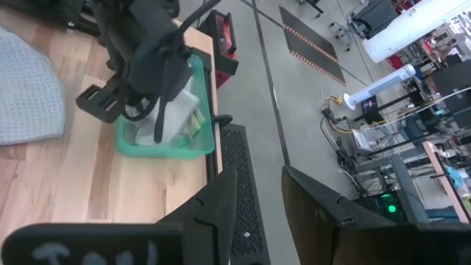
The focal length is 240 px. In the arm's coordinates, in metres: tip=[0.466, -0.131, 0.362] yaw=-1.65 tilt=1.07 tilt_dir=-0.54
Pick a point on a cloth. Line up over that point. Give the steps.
Cloth: pixel (32, 90)
Going straight down, the gripper lands at: (86, 245)
Gap right in the image ≈ -0.144 m
Gap up in the image ≈ 0.207 m
Image right, in the arm's axes = (cos(yaw), sin(yaw)) = (cos(-1.65), sin(-1.65)) = (-0.079, -0.997)
Image up, in the arm's axes = (-sin(yaw), cos(yaw)) = (0.997, -0.079)
Move = gap right × image right + gap up × image up = -0.144 × (-0.079, -0.997) + 0.207 × (0.997, -0.079) = (0.218, 0.127) m
New position = tip + move = (0.466, -0.131) + (0.218, 0.127) = (0.684, -0.004) m
Distance to move = √(0.218² + 0.127²) = 0.252 m
Already lined up (within 0.02 m)? 0.252 ≥ 0.02, so no
